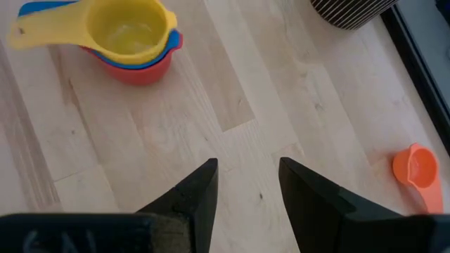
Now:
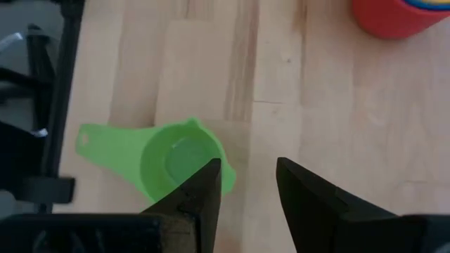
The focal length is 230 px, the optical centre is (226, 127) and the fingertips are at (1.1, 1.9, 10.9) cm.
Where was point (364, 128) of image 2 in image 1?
[160, 158]
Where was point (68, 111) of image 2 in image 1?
out of view
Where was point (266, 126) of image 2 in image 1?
[76, 197]
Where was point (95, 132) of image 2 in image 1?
out of view
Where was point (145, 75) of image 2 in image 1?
out of view
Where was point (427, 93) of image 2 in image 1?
[193, 110]
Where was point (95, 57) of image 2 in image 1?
out of view
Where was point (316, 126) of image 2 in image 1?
[121, 175]
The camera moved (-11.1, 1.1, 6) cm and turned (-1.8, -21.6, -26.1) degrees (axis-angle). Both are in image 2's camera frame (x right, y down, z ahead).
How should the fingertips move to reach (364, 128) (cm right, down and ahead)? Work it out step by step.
Match in image 1: (160, 158)
Lens distortion: small
Without the rotation = (160, 158) rotated by (1.8, 21.6, 26.1) degrees = (241, 138)
Disparity in x = 241 - 364 = -123 px
Pixels from centre = 241 - 226 = 15 px
Depth = (focal length * move right - pixels from centre * move ahead) / disparity = (230 * (-11.1) - 15 * 6) / (-123) = (-2553 - 90) / (-123) = -2643 / (-123) = 21.5 cm
Right of the camera = (x - centre x) * depth / focal length = (364 - 226) * 21.5 / 230 = 12.9 cm
Down from the camera = (y - centre y) * depth / focal length = (128 - 127) * 21.5 / 230 = 0.1 cm
From the fingertips = (right, down, depth) - fingertips = (12.9, 0.1, 21.5) - (1.1, 1.9, 10.9) = (11.8, -1.8, 10.6) cm
Between the fingers? no
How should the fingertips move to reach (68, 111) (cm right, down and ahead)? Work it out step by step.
Match in image 1: out of view, so can't triangulate
Depth by eye: about 22.9 cm
Right of the camera: about -16.0 cm
Down from the camera: about -1.7 cm
From the fingertips = (right, down, depth) - fingertips = (-16.0, -1.7, 22.9) - (1.1, 1.9, 10.9) = (-17.1, -3.6, 12.0) cm
Between the fingers? no
